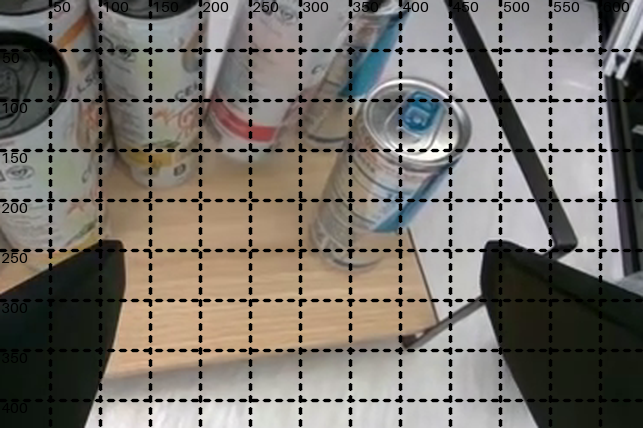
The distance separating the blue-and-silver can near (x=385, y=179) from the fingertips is 17.2 cm.
